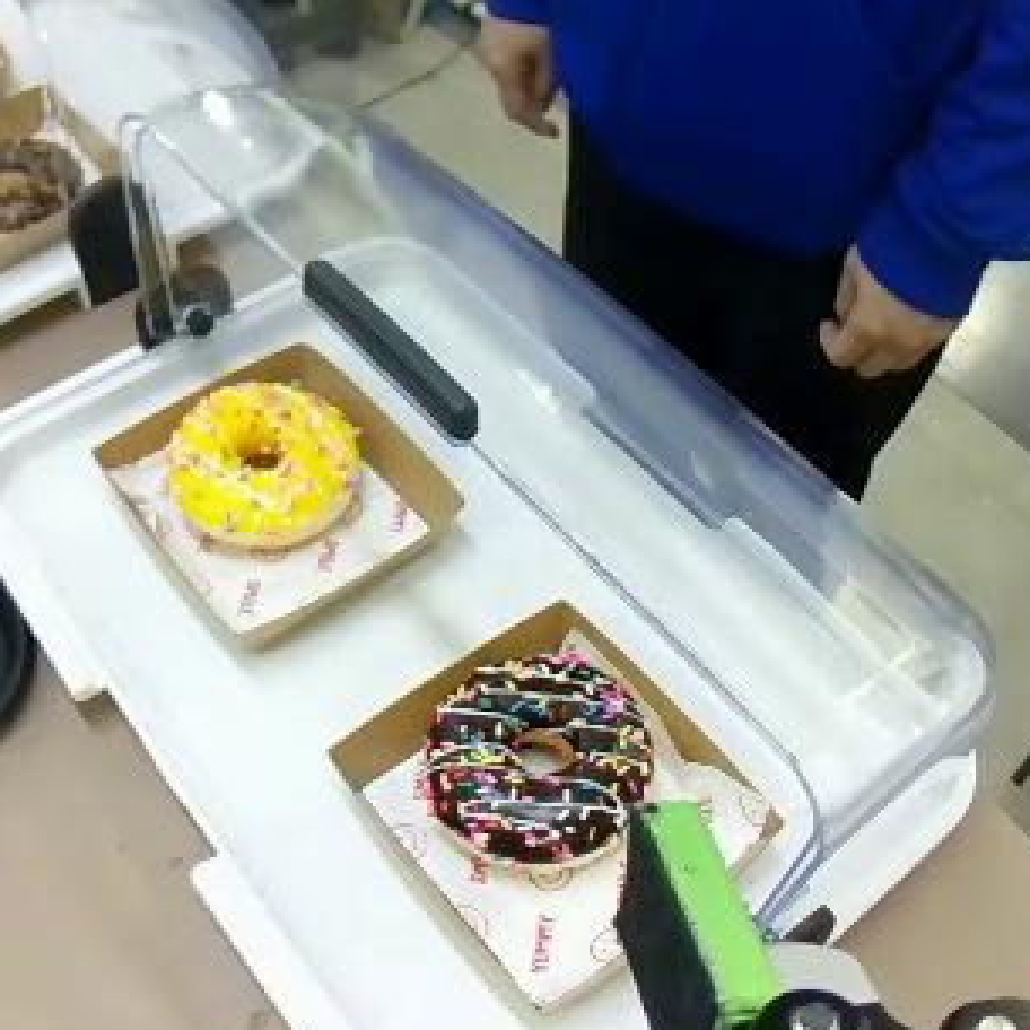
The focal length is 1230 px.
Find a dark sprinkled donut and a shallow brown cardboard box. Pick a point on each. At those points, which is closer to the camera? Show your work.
Dark sprinkled donut: at (550, 703), depth ~ 49.0 cm
Shallow brown cardboard box: at (391, 455), depth ~ 60.5 cm
Depths: 49.0 < 60.5
Closer to the camera: dark sprinkled donut
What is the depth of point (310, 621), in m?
0.563
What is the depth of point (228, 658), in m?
0.553
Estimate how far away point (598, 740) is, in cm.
48.1
